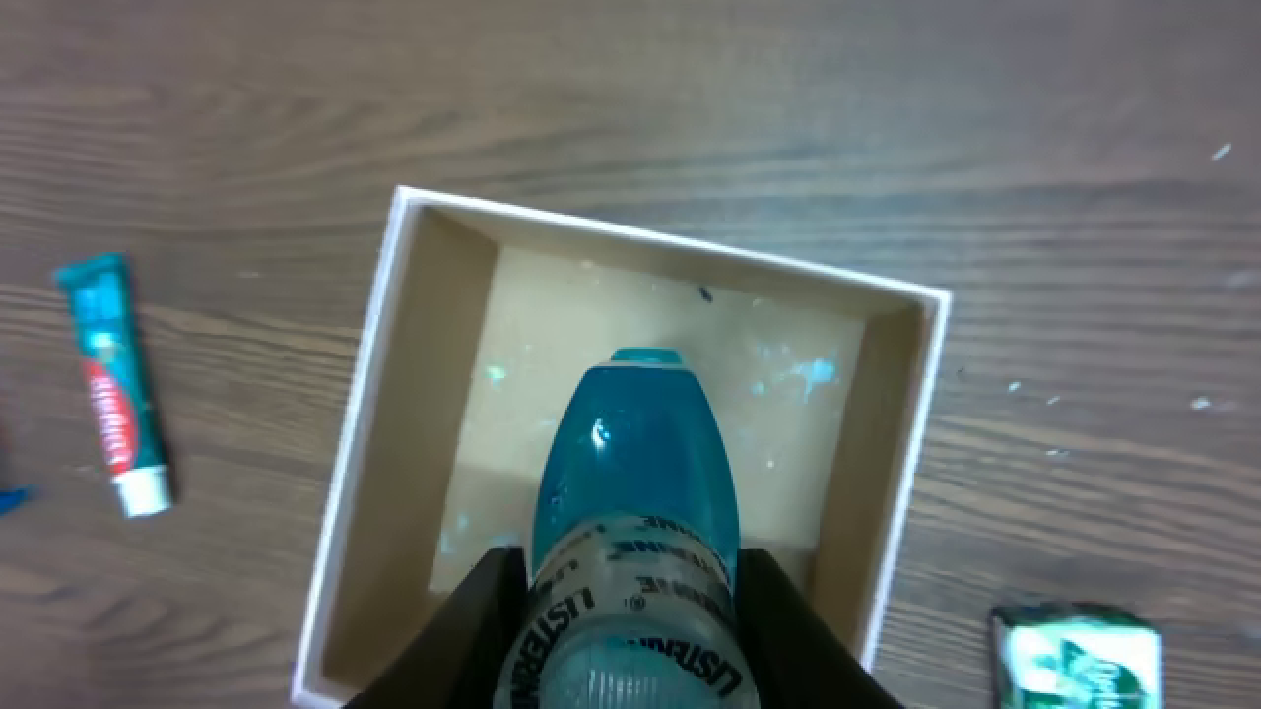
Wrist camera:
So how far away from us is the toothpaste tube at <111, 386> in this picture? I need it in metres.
0.331 metres
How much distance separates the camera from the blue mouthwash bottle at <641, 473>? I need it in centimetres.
10.8 centimetres
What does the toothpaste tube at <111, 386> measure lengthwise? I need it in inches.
5.7 inches
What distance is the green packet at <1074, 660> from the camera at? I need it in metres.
0.255 metres
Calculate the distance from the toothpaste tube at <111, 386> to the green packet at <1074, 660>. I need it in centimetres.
46.9 centimetres
